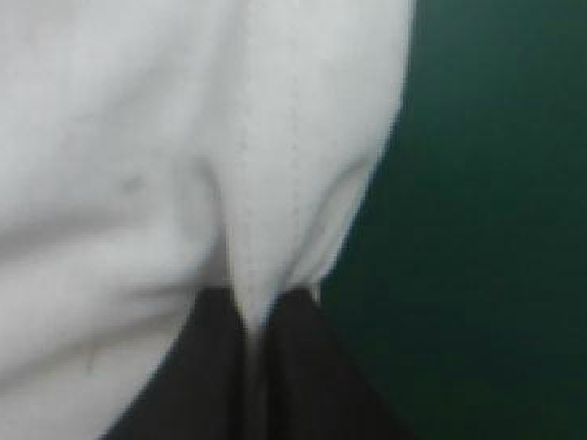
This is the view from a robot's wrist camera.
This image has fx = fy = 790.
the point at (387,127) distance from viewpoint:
0.104 m
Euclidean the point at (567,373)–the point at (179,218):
0.060 m
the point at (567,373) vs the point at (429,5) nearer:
The point at (429,5)
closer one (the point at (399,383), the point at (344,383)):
The point at (344,383)
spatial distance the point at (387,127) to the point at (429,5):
0.016 m
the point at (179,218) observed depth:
0.113 m
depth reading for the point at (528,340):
0.117 m
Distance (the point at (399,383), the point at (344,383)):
0.031 m
